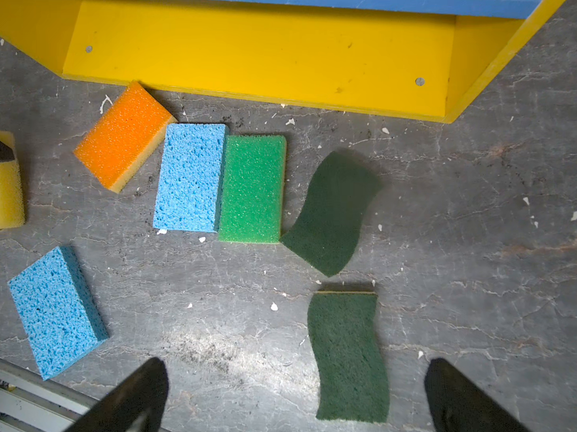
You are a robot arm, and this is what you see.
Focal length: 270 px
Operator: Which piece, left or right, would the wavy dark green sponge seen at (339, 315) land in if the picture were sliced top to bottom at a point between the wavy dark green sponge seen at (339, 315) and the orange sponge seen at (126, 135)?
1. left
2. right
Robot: 2
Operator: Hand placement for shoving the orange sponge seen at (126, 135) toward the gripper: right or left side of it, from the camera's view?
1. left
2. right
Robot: 1
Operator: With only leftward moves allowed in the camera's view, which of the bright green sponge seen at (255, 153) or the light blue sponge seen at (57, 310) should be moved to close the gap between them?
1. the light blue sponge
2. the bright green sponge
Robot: 2
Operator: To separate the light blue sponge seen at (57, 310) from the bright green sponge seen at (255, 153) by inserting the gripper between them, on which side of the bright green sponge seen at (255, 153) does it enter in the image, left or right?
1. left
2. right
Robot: 1
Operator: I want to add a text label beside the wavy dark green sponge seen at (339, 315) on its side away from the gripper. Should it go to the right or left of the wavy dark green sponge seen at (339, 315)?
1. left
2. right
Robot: 2
